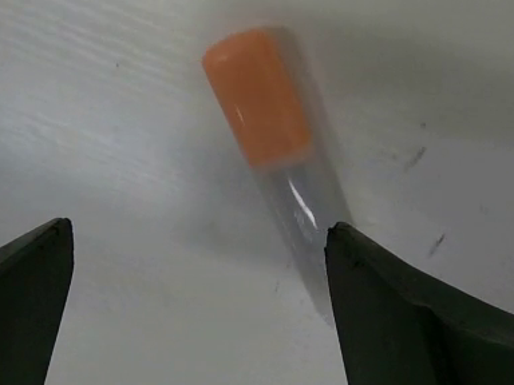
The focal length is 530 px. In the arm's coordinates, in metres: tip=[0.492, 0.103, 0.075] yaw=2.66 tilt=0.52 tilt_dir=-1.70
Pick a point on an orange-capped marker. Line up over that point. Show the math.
Orange-capped marker: pixel (246, 71)
Where the gripper would land: (230, 162)
Offset right in the picture ≈ 0.008 m
Offset up in the picture ≈ 0.038 m
Picture right, in the arm's axes = (cos(yaw), sin(yaw)) = (cos(2.66), sin(2.66)) = (-0.886, 0.463)
Picture up, in the arm's axes = (-sin(yaw), cos(yaw)) = (-0.463, -0.886)
Move = offset right * picture right + offset up * picture up = 0.008 * (-0.886, 0.463) + 0.038 * (-0.463, -0.886) = (-0.025, -0.030) m
New position = tip + move = (0.492, 0.103) + (-0.025, -0.030) = (0.467, 0.073) m
Distance to move = sqrt((-0.025)^2 + (-0.030)^2) = 0.039 m
Lined up before the move (within 0.02 m)? 0.039 >= 0.02, so no
